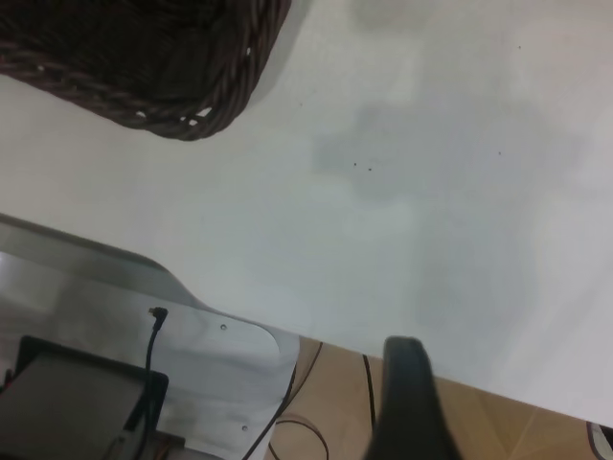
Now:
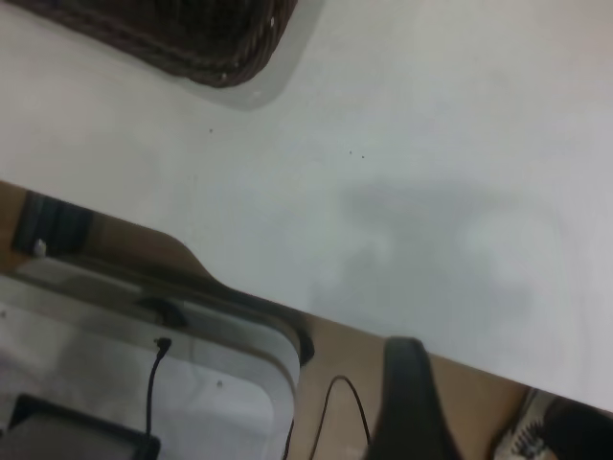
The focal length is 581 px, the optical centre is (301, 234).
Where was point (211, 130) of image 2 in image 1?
hidden
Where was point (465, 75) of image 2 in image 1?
[500, 65]
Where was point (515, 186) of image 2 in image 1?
[552, 199]
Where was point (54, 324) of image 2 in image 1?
[48, 270]
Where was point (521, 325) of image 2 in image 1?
[543, 347]
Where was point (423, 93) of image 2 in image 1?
[447, 89]
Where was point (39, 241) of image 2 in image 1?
hidden
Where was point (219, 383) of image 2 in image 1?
[223, 326]
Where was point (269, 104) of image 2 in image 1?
[255, 104]
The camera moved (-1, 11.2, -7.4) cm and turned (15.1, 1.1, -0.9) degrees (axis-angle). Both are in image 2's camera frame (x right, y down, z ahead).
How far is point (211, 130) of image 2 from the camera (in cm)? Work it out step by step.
Match in image 1: hidden, so can't triangulate
Depth by eye ≈ 44.0 cm
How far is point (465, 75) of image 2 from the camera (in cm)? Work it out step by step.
Match in image 1: (500, 65)
Lens distortion: small
Corrected for the turn = (500, 65) rotated by (-15.1, -1.1, 0.9) degrees = (481, 226)
Parallax in y = 226 - 75 = 151 px
Pixels from centre = 226 - 234 = -8 px
Depth = (focal length × move down - pixels from centre × move ahead) / parallax = (581 × 11.2 - (-8) × (-7.4)) / 151 = (6507.2 - 59.2) / 151 = 6448 / 151 = 42.7 cm
